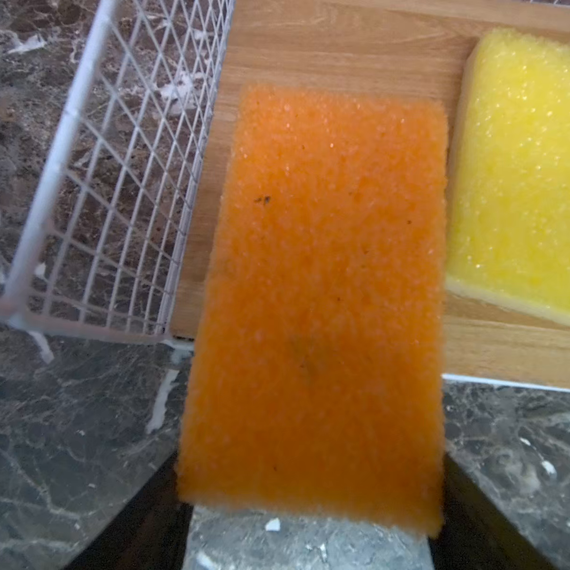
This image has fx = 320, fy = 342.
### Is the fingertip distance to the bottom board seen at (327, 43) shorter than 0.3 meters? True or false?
True.

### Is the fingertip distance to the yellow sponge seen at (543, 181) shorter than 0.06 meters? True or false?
False.

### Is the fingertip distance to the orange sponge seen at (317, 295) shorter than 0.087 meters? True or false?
True.

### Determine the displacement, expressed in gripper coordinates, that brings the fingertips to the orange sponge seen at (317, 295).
Right 0.005 meters, then up 0.044 meters, then forward 0.015 meters.

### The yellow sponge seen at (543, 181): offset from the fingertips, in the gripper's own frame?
Right 0.098 meters, then up 0.061 meters, then forward 0.069 meters.

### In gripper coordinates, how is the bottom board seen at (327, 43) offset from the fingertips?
Right 0.014 meters, then up 0.114 meters, then forward 0.139 meters.

